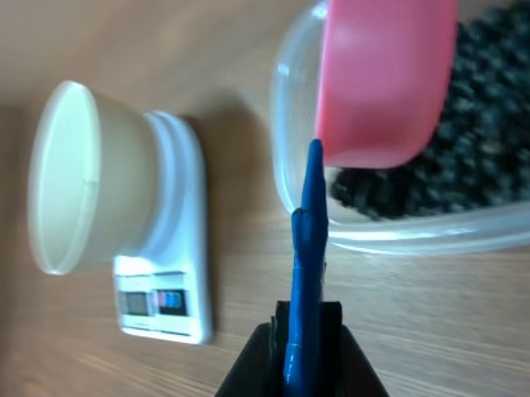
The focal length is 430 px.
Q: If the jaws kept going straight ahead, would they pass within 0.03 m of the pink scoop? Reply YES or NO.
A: NO
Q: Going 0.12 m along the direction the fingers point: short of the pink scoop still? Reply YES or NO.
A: NO
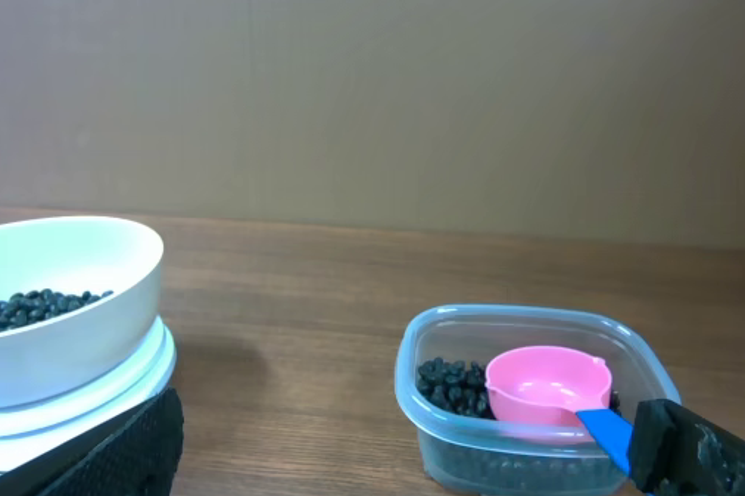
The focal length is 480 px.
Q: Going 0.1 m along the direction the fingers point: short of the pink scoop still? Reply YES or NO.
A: YES
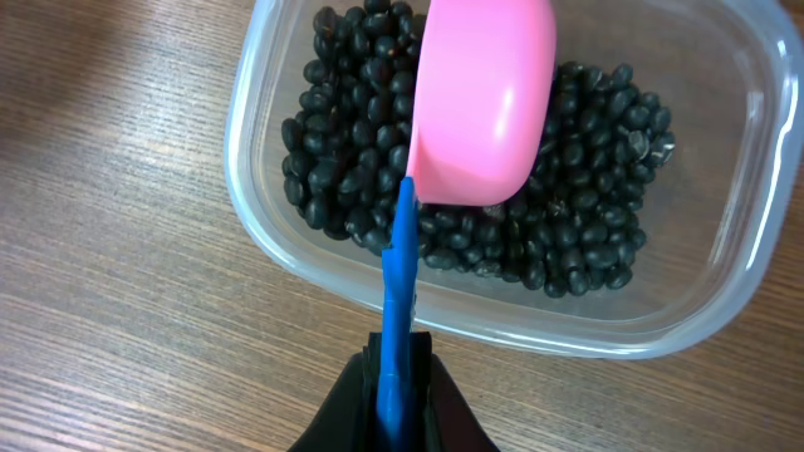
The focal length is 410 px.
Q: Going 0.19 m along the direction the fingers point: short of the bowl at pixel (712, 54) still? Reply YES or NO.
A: NO
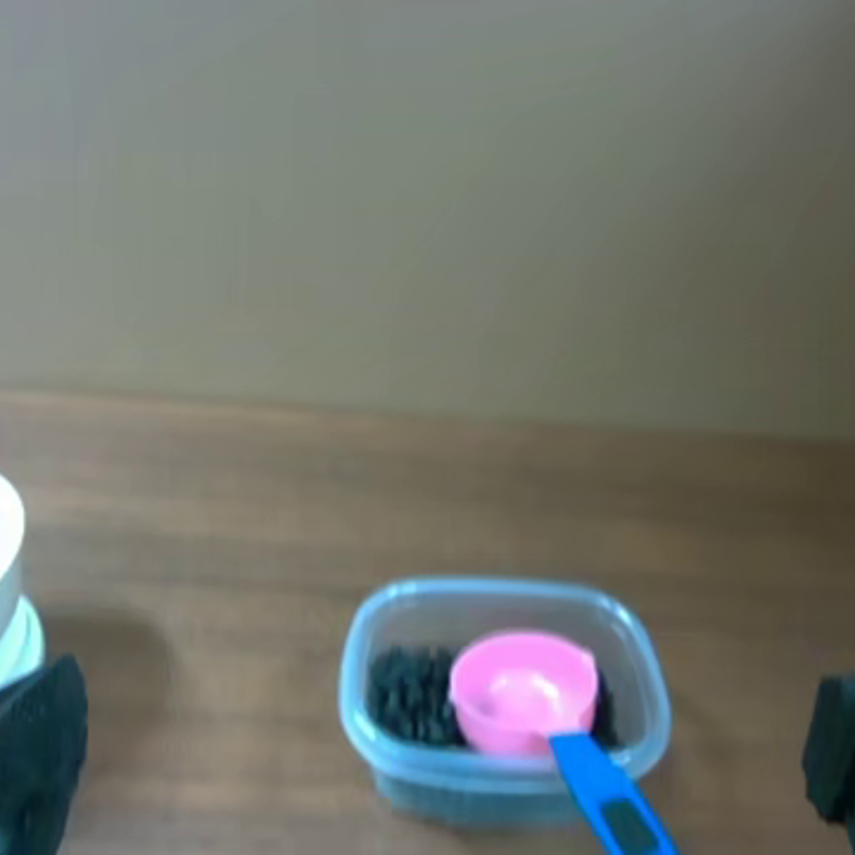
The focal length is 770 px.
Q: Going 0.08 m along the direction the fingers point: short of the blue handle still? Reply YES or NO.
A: YES
